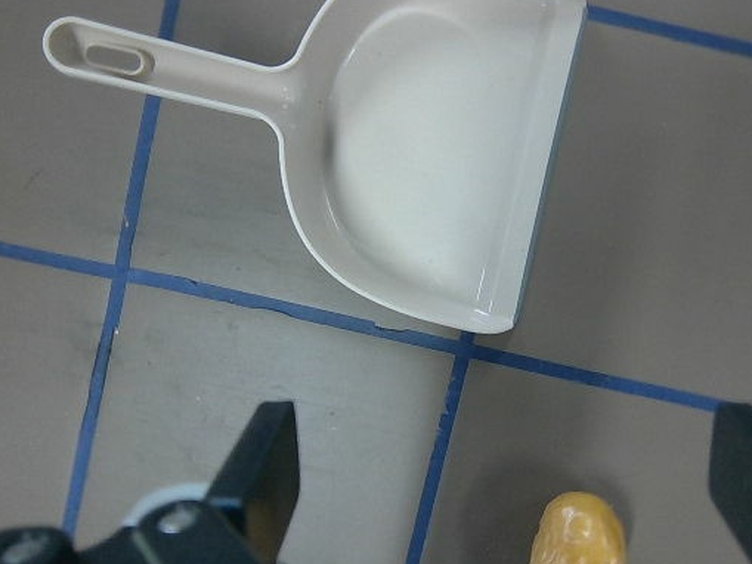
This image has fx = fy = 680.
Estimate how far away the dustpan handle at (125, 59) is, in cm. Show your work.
True size: about 15.5 cm
Opposite edges: (43, 39), (276, 97)
Size in pixels = sqrt((276 - 43)^2 + (97 - 39)^2) = 240 px
Depth = focal length * true size / size in pixels = 680 * 15.5 / 240 = 43.9 cm
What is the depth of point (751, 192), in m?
0.467
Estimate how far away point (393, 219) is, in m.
0.470
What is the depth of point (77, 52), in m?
0.456
